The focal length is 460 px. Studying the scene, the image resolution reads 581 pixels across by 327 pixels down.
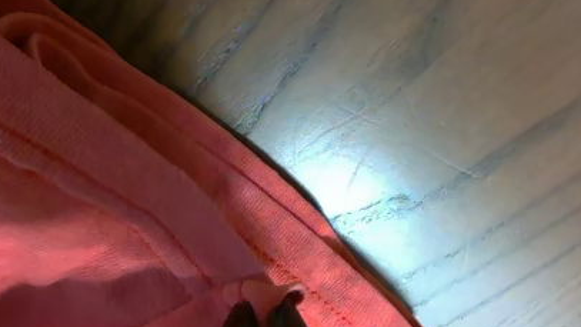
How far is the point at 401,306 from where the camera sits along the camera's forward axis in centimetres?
15.3

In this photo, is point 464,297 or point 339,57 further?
point 464,297

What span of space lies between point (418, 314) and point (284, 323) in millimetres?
89

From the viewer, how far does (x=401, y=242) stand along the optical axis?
5.53 inches

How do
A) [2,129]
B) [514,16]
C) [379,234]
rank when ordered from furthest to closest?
[379,234], [514,16], [2,129]

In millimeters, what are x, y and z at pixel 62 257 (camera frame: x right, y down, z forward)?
(-58, 24, 113)

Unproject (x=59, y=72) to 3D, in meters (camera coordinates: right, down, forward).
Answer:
(-0.049, -0.019, 0.095)

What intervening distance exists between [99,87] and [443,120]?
8.5cm

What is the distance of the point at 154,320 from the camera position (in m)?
0.12

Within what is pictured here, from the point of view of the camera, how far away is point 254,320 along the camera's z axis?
8.4cm

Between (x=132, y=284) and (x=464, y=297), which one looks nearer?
(x=132, y=284)

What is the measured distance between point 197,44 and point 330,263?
0.234ft

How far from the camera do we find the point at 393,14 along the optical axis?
108mm

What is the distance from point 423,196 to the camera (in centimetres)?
13.4

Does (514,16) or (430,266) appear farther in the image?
(430,266)

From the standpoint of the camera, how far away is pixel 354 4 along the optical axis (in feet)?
0.34

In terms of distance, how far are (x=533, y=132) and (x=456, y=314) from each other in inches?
2.66

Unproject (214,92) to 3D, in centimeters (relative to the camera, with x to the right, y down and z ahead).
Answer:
(-1.8, -1.7, 10.8)

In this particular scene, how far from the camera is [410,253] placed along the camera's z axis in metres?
0.14

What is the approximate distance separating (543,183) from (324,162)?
0.224ft

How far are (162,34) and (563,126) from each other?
0.360 feet

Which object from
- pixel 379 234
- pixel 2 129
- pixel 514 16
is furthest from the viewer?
pixel 379 234

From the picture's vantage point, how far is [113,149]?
0.327 feet
